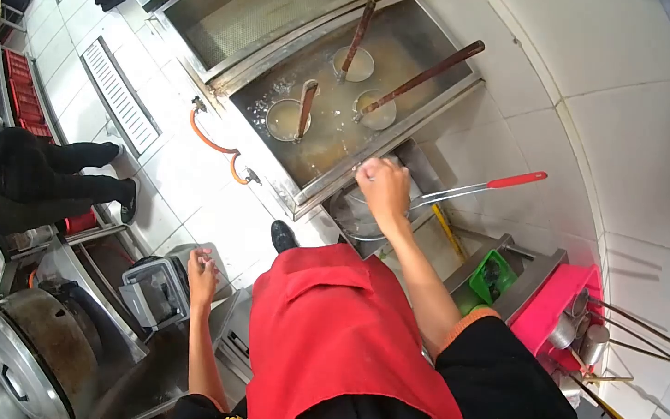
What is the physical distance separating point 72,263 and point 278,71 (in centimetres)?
103.1

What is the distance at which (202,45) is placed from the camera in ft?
2.07

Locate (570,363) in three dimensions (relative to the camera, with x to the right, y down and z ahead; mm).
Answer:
(853, 508, 624)

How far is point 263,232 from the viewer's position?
5.008 feet

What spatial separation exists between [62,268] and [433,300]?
126.1 centimetres

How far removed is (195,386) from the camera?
373mm

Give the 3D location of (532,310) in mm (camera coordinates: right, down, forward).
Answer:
(589, 277, 648)

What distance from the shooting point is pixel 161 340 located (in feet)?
4.10

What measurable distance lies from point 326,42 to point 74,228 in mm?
1370

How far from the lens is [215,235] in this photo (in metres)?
1.42

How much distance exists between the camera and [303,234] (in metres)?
1.47

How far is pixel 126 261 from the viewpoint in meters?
1.24

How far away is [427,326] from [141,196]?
154.4 cm

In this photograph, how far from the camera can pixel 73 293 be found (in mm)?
702

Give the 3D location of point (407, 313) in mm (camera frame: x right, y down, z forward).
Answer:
(126, 174, 450)

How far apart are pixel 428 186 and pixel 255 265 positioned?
1.07 metres

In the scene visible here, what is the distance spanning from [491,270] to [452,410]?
3.046ft

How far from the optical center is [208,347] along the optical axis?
442 millimetres
